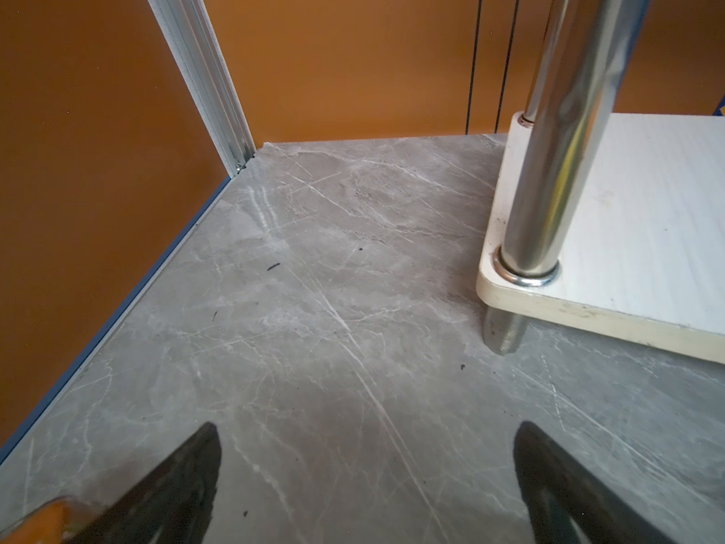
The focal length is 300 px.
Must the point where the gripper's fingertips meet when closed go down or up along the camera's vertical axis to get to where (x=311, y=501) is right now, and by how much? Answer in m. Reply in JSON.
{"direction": "down", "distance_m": 0.058}

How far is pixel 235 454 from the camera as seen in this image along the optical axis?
17.5 cm

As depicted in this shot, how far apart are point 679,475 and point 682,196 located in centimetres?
13.4

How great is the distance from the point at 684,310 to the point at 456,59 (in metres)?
0.34

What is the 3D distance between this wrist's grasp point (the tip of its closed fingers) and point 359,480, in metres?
0.08

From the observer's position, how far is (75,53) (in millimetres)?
255

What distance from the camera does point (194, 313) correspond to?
0.822 ft

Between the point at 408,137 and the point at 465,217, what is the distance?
0.677 ft

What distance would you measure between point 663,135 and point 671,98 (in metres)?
0.23

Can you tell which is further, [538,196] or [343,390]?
[343,390]

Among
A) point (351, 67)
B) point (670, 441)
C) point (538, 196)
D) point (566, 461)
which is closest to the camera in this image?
point (566, 461)

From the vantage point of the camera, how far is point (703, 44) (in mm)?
309

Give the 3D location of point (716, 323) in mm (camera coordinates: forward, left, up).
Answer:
(117, -139, -19)

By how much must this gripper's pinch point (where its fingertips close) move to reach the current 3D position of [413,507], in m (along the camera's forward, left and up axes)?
(0.052, -0.023, -0.056)

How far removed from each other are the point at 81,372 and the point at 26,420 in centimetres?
3.7

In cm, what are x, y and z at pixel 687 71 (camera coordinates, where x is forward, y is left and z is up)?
(32.6, -36.0, 20.8)

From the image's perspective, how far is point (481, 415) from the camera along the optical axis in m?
0.17

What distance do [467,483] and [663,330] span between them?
0.352ft

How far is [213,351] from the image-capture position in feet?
0.73

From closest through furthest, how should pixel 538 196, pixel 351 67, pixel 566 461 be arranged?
pixel 566 461 → pixel 538 196 → pixel 351 67

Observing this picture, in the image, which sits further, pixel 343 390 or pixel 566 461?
pixel 343 390

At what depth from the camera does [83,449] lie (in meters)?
0.19

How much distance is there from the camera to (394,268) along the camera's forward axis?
9.84 inches

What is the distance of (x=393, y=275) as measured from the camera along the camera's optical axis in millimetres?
245

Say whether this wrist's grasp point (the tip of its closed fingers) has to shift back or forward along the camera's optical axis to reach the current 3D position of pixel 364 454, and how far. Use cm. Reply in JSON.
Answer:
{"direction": "forward", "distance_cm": 7.1}

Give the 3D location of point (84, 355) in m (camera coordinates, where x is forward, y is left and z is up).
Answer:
(0.249, 0.223, -0.062)

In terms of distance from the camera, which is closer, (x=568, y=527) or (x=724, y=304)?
(x=568, y=527)
